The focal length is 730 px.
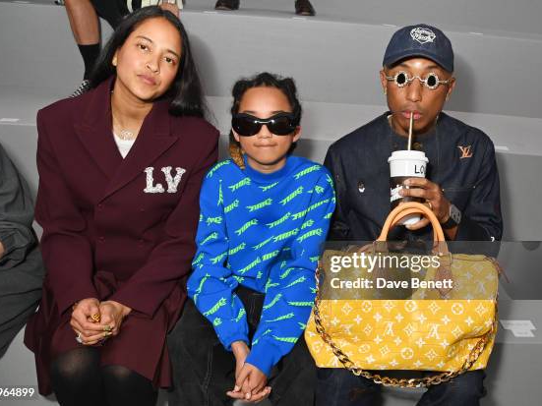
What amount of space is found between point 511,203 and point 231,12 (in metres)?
1.42

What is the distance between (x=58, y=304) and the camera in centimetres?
185

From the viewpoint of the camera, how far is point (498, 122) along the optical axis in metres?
2.97

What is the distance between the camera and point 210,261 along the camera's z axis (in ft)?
6.11

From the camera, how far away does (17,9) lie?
10.0 feet

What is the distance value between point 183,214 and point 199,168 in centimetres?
13

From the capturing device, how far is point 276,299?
180 centimetres

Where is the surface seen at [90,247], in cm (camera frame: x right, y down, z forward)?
(-48, 12, 196)

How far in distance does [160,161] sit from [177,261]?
270 millimetres

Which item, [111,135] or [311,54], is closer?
[111,135]

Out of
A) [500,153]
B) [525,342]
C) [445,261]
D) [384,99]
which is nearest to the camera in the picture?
[445,261]

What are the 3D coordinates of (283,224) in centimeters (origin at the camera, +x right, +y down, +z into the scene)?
(3, 6, 185)

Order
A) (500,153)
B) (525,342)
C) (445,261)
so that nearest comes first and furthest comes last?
1. (445,261)
2. (525,342)
3. (500,153)

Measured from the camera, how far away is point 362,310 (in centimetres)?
160

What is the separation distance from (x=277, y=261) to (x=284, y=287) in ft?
0.32

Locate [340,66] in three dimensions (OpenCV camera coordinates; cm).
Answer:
(29, -57, 304)

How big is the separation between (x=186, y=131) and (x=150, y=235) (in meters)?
0.30

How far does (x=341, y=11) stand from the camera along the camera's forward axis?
3.72 metres

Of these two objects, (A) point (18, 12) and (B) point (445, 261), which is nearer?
(B) point (445, 261)

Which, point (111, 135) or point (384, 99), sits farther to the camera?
point (384, 99)

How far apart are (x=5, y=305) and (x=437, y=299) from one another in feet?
3.76

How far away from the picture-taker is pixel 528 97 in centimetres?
306

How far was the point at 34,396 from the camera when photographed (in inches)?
77.8
